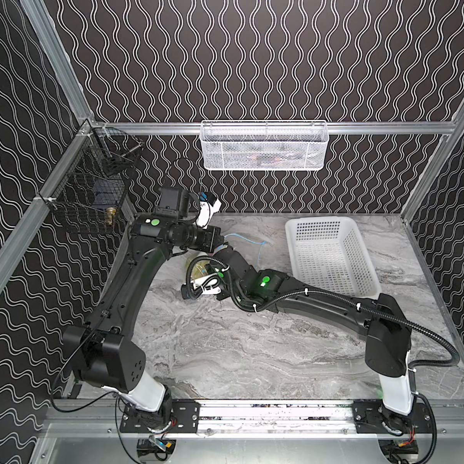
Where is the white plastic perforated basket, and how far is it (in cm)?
(329, 254), 109.6 cm
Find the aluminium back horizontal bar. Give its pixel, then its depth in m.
(97, 127), 0.925 m
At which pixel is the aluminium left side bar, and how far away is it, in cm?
(26, 222), 66.6 cm
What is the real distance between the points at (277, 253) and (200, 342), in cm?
42.9
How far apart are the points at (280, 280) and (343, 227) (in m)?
0.587
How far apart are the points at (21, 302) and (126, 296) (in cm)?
40.7
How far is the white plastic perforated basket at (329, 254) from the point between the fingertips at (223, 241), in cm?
47.9
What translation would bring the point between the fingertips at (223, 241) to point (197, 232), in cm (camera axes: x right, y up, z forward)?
-4.9, 2.0, -11.7
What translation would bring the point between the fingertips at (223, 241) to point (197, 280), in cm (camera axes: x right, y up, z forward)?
-5.3, -9.4, -9.5
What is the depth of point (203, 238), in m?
0.691
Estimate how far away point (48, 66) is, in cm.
78.6
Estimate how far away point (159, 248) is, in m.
0.528
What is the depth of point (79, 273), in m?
0.915
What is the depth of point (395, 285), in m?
1.014
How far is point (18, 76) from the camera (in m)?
0.668
